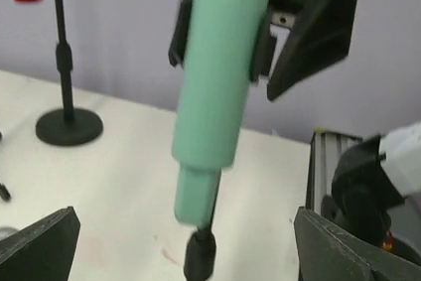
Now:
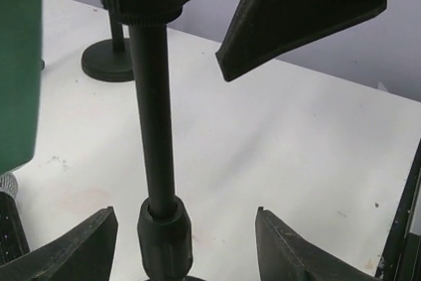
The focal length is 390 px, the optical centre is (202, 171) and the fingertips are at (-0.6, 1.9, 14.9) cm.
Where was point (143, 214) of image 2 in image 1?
[191, 241]
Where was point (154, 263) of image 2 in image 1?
[195, 273]
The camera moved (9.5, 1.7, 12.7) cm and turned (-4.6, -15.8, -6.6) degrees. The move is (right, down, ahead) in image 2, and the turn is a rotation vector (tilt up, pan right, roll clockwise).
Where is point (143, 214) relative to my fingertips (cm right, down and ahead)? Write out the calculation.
Match in image 1: (191, 241)
Lens distortion: small
Corrected for the turn = (191, 241) rotated by (4.6, 15.8, 6.6) degrees = (293, 215)
Disparity in x = 293 - 143 = 150 px
Pixels from centre = 293 - 202 = 91 px
Depth = (focal length * move right - pixels from centre * move ahead) / disparity = (390 * 9.5 - 91 * 12.7) / 150 = (3705 - 1155.7) / 150 = 2549.3 / 150 = 17.0 cm
Right of the camera = (x - centre x) * depth / focal length = (143 - 202) * 17.0 / 390 = -2.6 cm
Down from the camera = (y - centre y) * depth / focal length = (214 - 171) * 17.0 / 390 = 1.9 cm
From the fingertips = (right, down, depth) - fingertips = (-2.6, 1.9, 17.0) - (-0.6, 1.9, 14.9) = (-2.0, 0.0, 2.1) cm
Is that point where the fingertips would close? maybe
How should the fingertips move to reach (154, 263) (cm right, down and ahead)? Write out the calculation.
Match in image 1: (195, 273)
Lens distortion: small
Corrected for the turn = (195, 273) rotated by (4.6, 15.8, 6.6) degrees = (294, 247)
Disparity in x = 294 - 154 = 140 px
Pixels from centre = 294 - 202 = 92 px
Depth = (focal length * move right - pixels from centre * move ahead) / disparity = (390 * 9.5 - 92 * 12.7) / 140 = (3705 - 1168.4) / 140 = 2536.6 / 140 = 18.1 cm
Right of the camera = (x - centre x) * depth / focal length = (154 - 202) * 18.1 / 390 = -2.2 cm
Down from the camera = (y - centre y) * depth / focal length = (263 - 171) * 18.1 / 390 = 4.3 cm
From the fingertips = (right, down, depth) - fingertips = (-2.2, 4.3, 18.1) - (-0.6, 1.9, 14.9) = (-1.6, 2.4, 3.2) cm
Is that point where the fingertips would close? no
